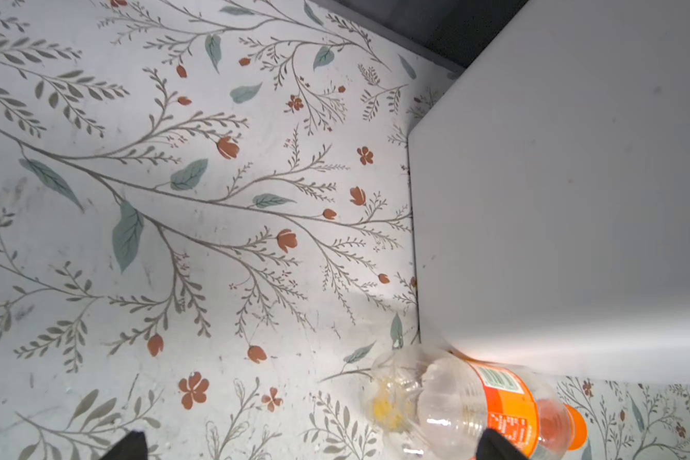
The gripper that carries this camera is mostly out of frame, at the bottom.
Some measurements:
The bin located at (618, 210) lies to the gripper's right.
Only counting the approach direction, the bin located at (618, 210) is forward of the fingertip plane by 3.1 in.
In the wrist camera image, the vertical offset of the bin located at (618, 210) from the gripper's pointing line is 1.4 in up.
